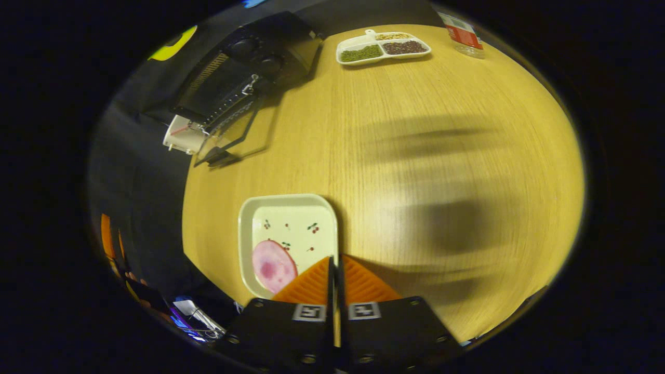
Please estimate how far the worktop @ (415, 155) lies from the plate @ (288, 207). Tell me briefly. The straight-line distance between the worktop @ (415, 155) and the plate @ (288, 207) is 0.139 metres.
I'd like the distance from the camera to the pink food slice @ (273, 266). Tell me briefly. In this image, the depth of the pink food slice @ (273, 266) is roughly 0.162 metres.
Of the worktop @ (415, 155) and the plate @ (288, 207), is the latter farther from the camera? Yes.
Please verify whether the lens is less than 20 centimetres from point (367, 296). Yes.
